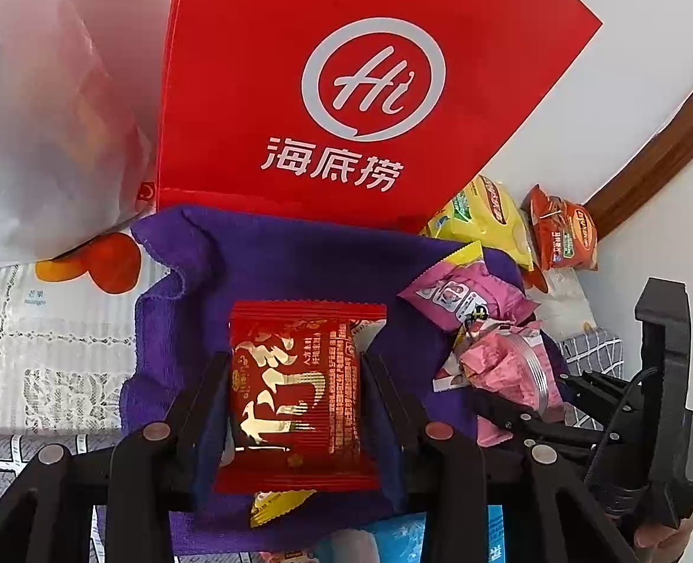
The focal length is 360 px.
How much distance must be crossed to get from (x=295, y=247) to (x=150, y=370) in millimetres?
143

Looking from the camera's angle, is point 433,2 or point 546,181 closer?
point 433,2

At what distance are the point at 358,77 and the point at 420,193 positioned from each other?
11.5 centimetres

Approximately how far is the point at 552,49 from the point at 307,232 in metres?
0.218

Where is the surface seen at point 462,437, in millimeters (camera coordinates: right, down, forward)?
(29, 37, 79)

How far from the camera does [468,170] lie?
0.839 ft

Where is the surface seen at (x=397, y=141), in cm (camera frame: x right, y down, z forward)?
(3.4, -8.9, 22.1)

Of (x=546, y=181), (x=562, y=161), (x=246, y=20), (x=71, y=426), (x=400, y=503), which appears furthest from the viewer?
(x=546, y=181)

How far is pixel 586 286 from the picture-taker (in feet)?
2.004

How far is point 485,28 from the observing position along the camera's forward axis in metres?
0.153

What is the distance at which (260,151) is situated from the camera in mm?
207

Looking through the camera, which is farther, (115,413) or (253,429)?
(115,413)

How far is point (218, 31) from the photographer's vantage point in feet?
0.427

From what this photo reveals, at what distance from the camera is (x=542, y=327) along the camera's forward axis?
1.302 ft

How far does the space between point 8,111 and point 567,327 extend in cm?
57.7

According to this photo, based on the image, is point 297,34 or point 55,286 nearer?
point 297,34

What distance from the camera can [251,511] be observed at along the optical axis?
0.518ft

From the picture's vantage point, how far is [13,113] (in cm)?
9.3

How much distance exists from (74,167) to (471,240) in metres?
0.345

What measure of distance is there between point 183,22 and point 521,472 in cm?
20.3

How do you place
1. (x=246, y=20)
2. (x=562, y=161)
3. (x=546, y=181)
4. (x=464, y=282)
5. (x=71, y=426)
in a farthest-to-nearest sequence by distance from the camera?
(x=546, y=181), (x=562, y=161), (x=464, y=282), (x=71, y=426), (x=246, y=20)

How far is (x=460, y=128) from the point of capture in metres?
0.218

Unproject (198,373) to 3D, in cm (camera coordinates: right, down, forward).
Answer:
(-8.5, 5.5, 19.6)
